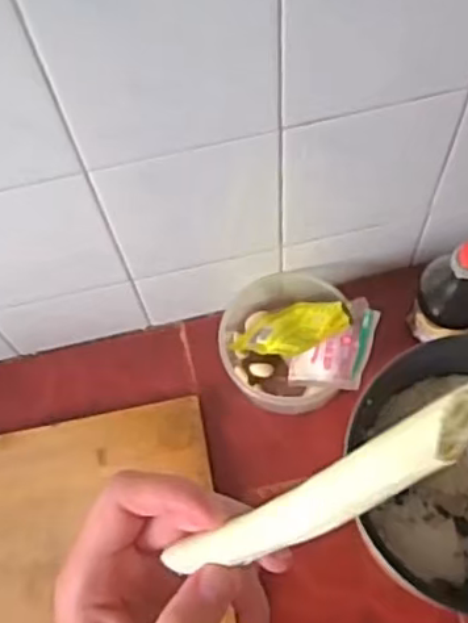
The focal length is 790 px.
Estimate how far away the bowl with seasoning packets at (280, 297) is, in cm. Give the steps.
Endpoints: (221, 316), (362, 316)
Physical span ≈ 14.2 cm
Span in pixels = 362 - 221 = 141 px
Distance from the camera = focal length · physical span / span in pixels = 790 · 14.2 / 141 = 79.6 cm
